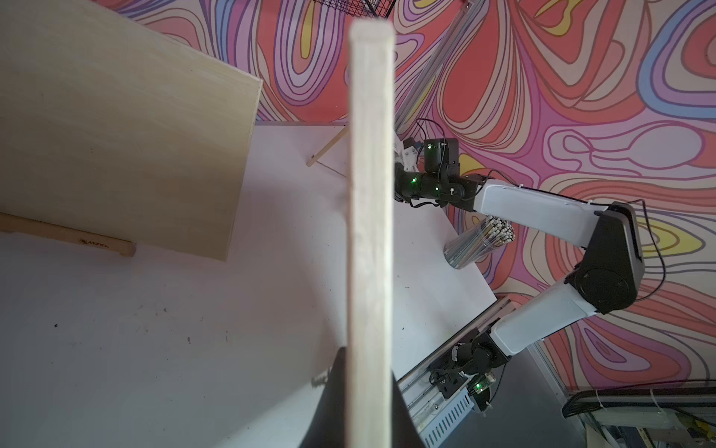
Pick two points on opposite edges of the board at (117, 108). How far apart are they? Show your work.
Real span ≈ 29.5 cm
Opposite edges: (92, 232), (135, 23)
Apparent span = √((135 − 92)² + (232 − 23)²) = 213 px
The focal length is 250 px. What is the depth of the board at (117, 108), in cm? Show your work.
Depth = focal length × real span / apparent span = 250 × 29.5 / 213 = 34.6 cm
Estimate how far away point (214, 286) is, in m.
0.474
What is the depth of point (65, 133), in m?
0.318
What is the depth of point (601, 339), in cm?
63.6
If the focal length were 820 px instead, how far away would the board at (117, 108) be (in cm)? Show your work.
Depth = focal length × real span / apparent span = 820 × 29.5 / 213 = 113.6 cm
